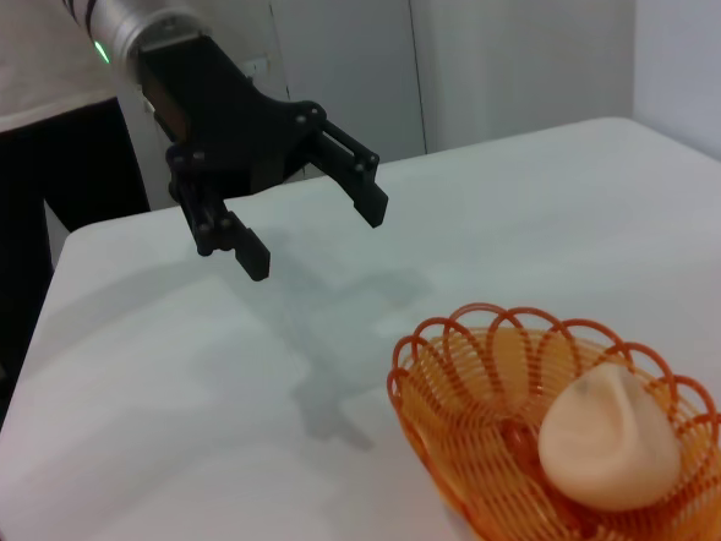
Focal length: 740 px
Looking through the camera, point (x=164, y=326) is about 0.558 m away.
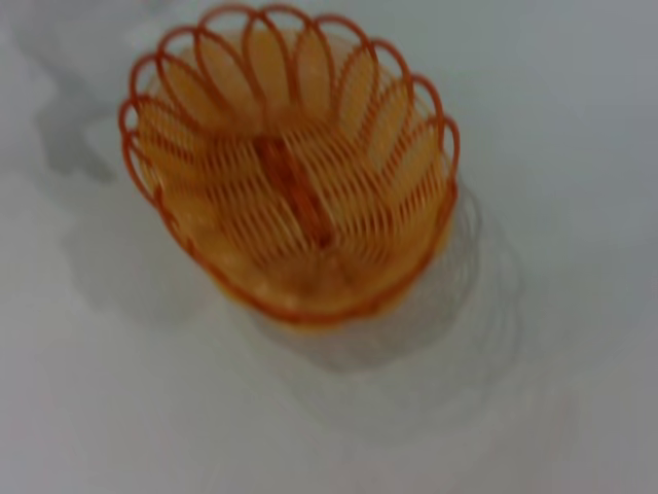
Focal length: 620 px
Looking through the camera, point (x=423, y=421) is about 0.262 m away.
